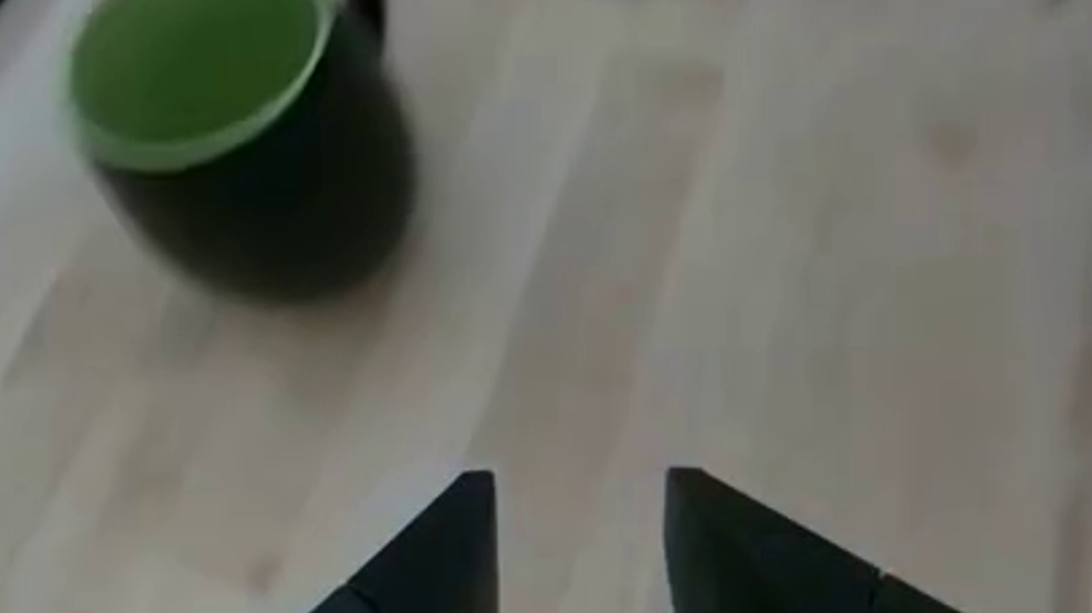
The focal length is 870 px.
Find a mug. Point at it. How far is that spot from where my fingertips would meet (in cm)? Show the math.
Where the fingertips would meet: pixel (574, 497), depth ≈ 11.0 cm
Mug: pixel (232, 95), depth ≈ 28.8 cm
Ahead = object depth - fingertip depth = 28.8 - 11.0 = 17.8 cm
Right of the fingertips ≈ -9.7 cm
Down from the fingertips ≈ -10.2 cm
Straight-line distance = √(ahead² + right² + down²) = √(17.8² + (-9.7)² + (-10.2)²) = 22.7 cm
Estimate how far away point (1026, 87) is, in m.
0.328
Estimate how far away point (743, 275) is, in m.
0.313
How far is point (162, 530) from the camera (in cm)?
30.3
